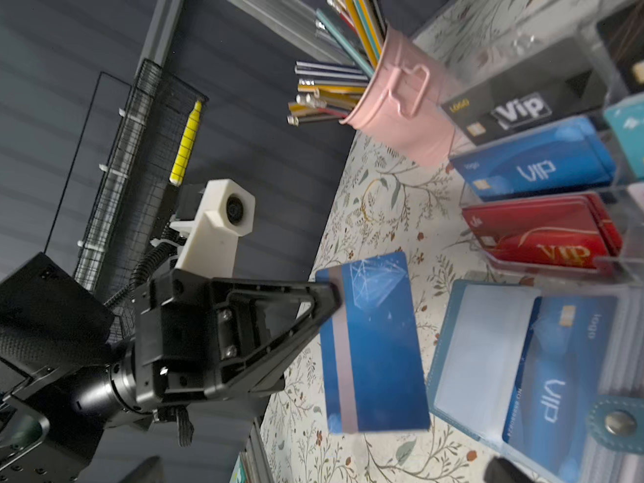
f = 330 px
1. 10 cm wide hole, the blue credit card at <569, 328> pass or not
yes
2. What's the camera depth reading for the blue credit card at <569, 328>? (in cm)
approx. 17.7 cm
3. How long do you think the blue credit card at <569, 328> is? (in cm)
approx. 8.5 cm
